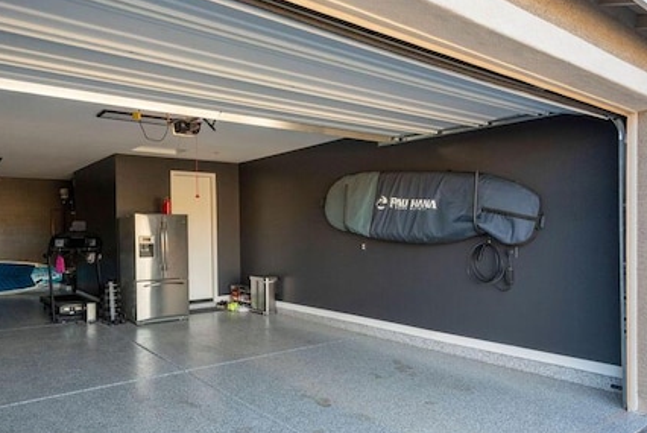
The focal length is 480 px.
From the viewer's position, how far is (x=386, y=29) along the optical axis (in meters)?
2.10

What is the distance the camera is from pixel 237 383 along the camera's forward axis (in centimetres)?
412

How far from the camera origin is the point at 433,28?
2.11m

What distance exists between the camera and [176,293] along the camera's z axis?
699cm

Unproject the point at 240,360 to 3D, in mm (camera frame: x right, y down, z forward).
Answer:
(-860, 1487, 4854)

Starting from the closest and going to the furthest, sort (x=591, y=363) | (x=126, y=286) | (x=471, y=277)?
(x=591, y=363) → (x=471, y=277) → (x=126, y=286)

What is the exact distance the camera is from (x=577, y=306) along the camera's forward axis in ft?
14.4

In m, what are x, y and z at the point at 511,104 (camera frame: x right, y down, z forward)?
(1.47, -0.88, 4.02)

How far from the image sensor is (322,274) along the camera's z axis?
6.77 metres

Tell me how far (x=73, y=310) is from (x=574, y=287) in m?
6.41

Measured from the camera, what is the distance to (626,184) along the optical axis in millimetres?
3839

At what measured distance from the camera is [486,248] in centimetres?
497

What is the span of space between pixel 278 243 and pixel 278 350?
2.52 m

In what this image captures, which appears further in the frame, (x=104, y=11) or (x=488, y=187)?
(x=488, y=187)

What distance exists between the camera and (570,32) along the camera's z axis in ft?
8.84

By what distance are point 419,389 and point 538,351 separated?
51.4 inches

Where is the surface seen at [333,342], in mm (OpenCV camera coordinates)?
(103, 1493, 5673)

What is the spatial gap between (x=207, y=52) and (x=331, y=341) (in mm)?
3918

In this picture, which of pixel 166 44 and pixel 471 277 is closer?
pixel 166 44

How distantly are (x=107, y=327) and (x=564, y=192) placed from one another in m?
5.78

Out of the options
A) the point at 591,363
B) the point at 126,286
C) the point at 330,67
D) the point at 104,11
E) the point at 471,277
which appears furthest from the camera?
the point at 126,286

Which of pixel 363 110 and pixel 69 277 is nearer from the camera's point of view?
pixel 363 110

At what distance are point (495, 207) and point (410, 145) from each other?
134 cm
